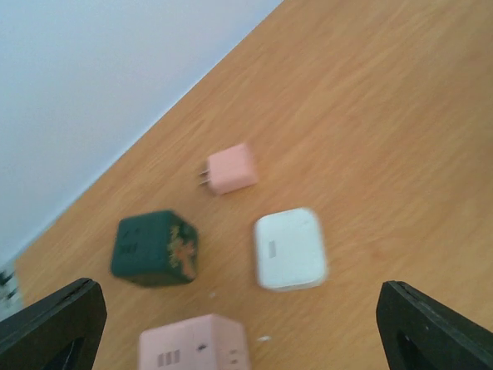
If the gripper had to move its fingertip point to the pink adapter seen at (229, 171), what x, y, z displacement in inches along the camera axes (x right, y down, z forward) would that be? -0.4, -1.8, 8.8
